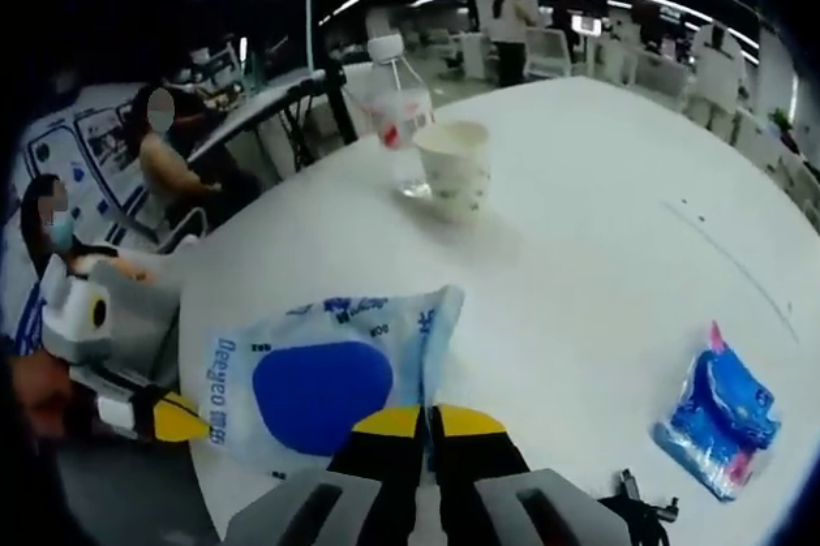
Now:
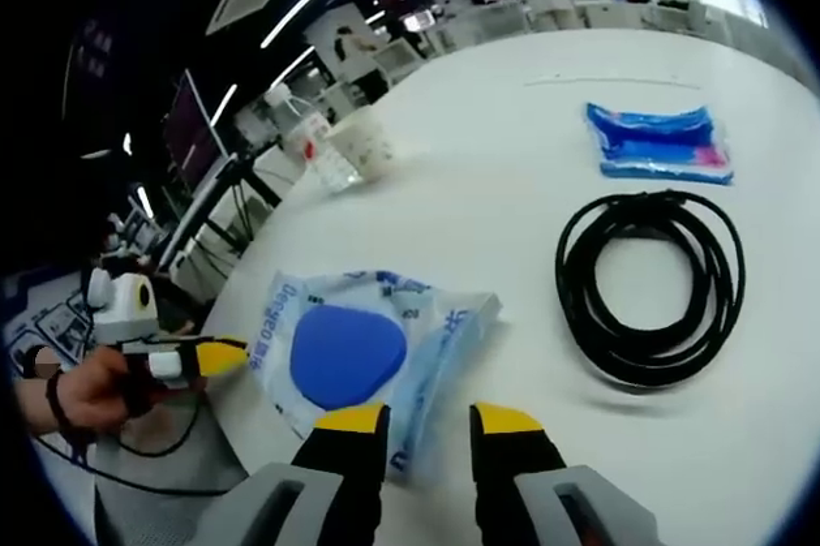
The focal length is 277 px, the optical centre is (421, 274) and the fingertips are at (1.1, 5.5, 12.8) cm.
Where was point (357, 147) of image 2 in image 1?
[444, 180]
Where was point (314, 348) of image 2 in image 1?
[282, 396]
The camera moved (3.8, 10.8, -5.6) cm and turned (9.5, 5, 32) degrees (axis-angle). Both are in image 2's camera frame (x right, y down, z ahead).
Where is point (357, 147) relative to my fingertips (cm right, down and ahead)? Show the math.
In image 1: (444, 180)
Lens distortion: too large to triangulate
Estimated depth: about 28.3 cm
Right of the camera: about -7.2 cm
Down from the camera: about -14.4 cm
Offset = (right, down, depth) - fingertips = (-7.2, -14.4, 28.3) - (1.1, 5.5, 12.8) = (-8.3, -19.9, 15.5) cm
If I closed now, would that point be between the fingertips? no
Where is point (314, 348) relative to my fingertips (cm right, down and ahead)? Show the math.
In image 1: (282, 396)
Lens distortion: too large to triangulate
Estimated depth: about 18.6 cm
Right of the camera: about -7.8 cm
Down from the camera: about 5.4 cm
Offset = (right, down, depth) - fingertips = (-7.8, 5.4, 18.6) - (1.1, 5.5, 12.8) = (-8.9, -0.1, 5.8) cm
If I closed now, would that point be between the fingertips? no
